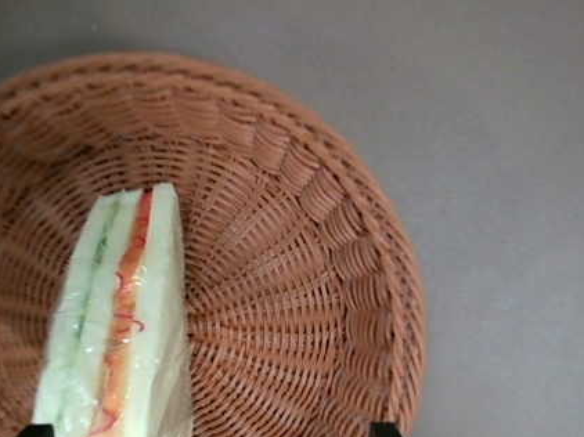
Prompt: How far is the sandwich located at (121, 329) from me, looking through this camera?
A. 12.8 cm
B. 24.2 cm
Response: B

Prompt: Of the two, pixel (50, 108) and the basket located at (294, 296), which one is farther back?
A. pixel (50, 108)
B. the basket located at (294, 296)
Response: B

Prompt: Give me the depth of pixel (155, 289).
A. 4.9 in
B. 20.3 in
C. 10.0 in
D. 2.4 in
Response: C

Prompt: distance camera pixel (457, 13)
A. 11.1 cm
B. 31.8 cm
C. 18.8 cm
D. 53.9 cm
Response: B

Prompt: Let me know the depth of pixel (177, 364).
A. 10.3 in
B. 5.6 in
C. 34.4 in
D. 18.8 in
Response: A

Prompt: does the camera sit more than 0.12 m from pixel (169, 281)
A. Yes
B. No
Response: A

